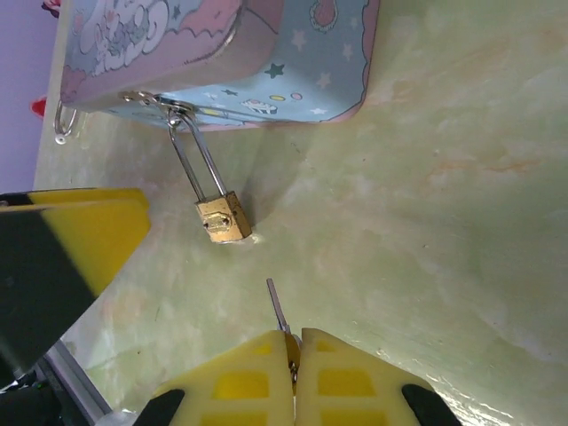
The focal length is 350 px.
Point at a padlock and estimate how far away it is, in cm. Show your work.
Position in the image: (225, 224)
Edge pixels: (173, 109), (233, 240)
Size in pixels = sqrt((233 - 173)^2 + (240 - 109)^2) = 144 px
True size ≈ 7.4 cm
Depth = focal length * true size / size in pixels = 350 * 7.4 / 144 = 18.0 cm
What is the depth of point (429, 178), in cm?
13.1
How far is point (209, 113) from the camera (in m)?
0.18
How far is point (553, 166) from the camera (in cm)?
10.6
